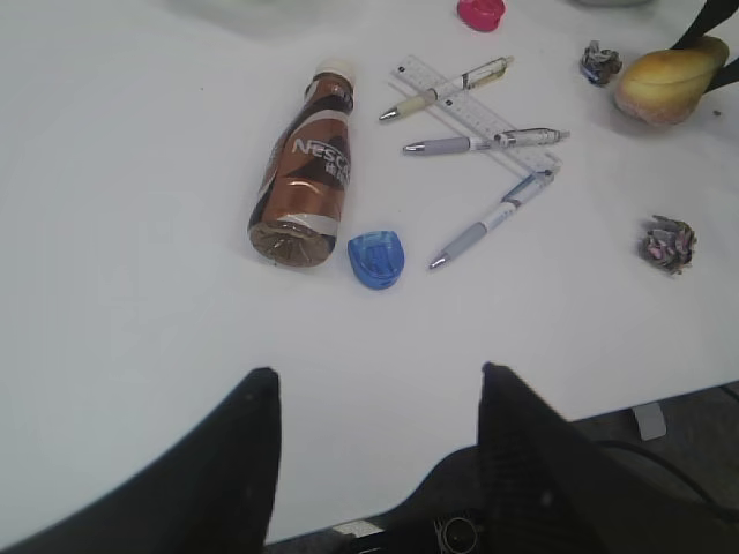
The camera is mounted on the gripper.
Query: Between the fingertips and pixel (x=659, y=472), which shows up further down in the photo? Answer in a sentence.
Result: Pixel (x=659, y=472) is further down in the photo.
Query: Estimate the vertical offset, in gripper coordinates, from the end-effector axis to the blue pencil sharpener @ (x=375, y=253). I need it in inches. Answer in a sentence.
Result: The gripper's vertical error to the blue pencil sharpener @ (x=375, y=253), expressed in its own frame, is 2.6 in down.
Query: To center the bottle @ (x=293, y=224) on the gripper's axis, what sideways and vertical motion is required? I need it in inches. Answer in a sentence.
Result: To line the gripper up with the bottle @ (x=293, y=224) in its own frame, it should move 2.0 in left and 1.3 in down.
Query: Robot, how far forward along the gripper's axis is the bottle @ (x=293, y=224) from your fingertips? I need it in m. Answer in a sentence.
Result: Along the tool axis, the bottle @ (x=293, y=224) sits beyond the tool tip by 0.234 m.
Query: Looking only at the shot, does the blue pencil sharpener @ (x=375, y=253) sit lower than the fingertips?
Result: No.
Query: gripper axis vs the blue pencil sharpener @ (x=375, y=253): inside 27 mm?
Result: no
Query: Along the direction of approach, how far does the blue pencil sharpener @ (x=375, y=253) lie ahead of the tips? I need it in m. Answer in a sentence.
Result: The fingertips would come level with the blue pencil sharpener @ (x=375, y=253) after a forward move of 0.269 m.
